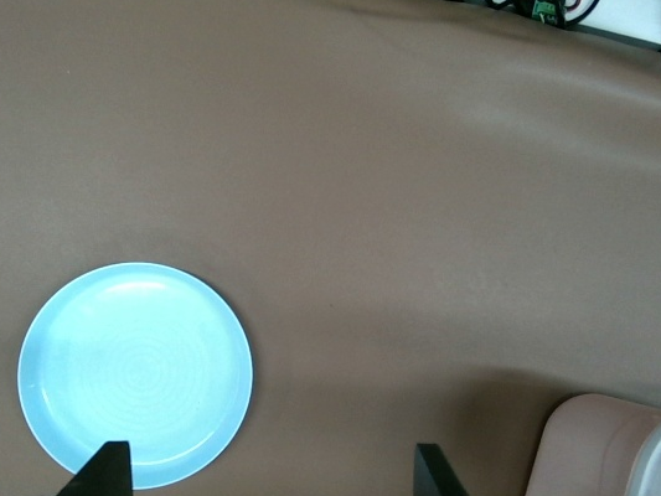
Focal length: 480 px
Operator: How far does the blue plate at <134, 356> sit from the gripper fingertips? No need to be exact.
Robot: 10 inches.
